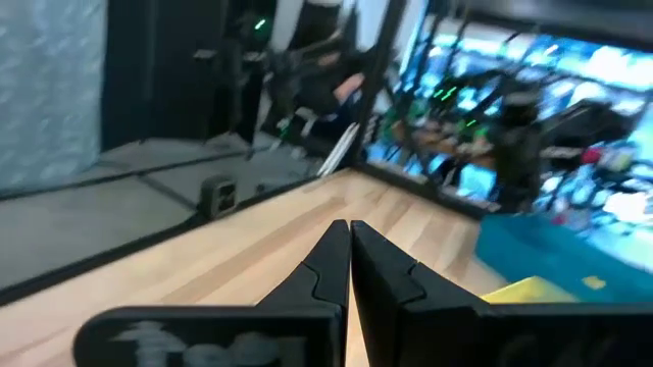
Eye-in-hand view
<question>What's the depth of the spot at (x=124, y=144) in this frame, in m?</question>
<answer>That's 2.763 m.</answer>
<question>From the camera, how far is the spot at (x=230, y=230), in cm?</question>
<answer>I'd estimate 43.5 cm.</answer>
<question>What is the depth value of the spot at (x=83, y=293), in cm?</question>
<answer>That's 28.5 cm.</answer>
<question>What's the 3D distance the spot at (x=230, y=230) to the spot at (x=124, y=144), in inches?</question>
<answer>~111.1 in</answer>
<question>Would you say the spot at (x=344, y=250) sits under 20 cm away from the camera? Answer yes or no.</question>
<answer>Yes.</answer>
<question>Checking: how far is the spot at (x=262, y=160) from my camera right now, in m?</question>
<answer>Maybe 3.453 m.</answer>
